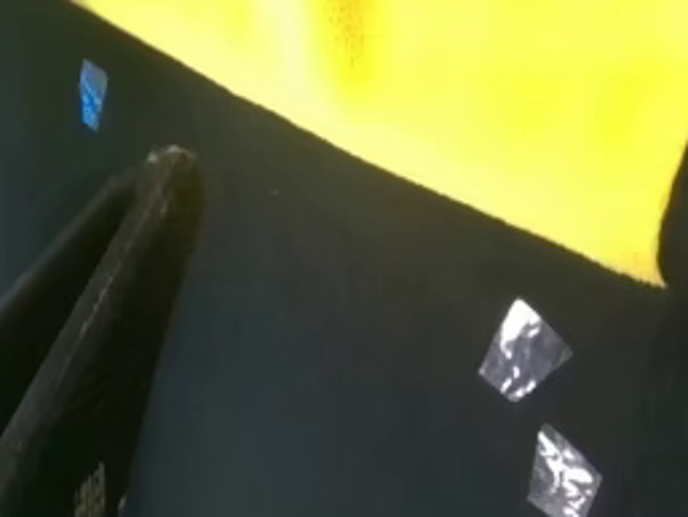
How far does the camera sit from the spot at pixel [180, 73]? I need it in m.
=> 0.30 metres.
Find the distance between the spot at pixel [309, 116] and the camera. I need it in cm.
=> 24 centimetres.
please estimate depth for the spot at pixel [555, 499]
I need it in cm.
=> 24 centimetres.
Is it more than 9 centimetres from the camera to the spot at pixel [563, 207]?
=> Yes.
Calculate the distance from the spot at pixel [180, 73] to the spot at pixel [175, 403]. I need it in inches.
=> 5 inches.
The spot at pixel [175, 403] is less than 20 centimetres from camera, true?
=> No.
